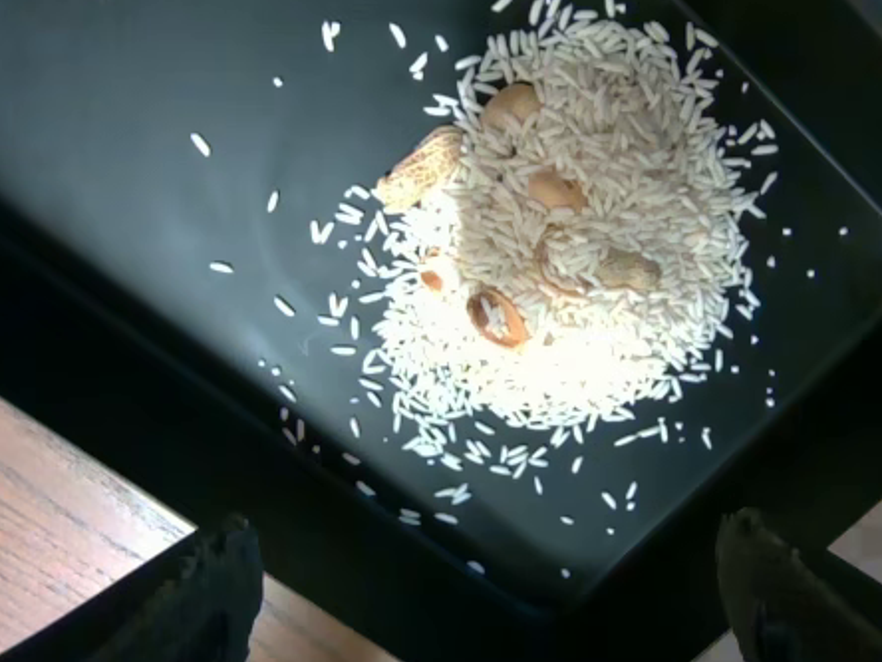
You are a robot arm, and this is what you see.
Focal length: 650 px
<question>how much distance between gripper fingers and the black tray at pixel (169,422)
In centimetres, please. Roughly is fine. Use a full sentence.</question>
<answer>The distance separating the black tray at pixel (169,422) from the fingertips is 12 cm.</answer>
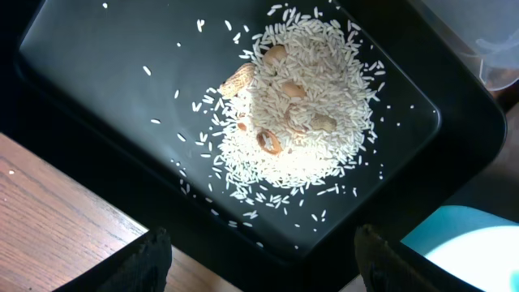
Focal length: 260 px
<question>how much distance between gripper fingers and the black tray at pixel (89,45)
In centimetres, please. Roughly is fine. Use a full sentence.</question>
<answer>The distance separating the black tray at pixel (89,45) from the fingertips is 16 cm.</answer>
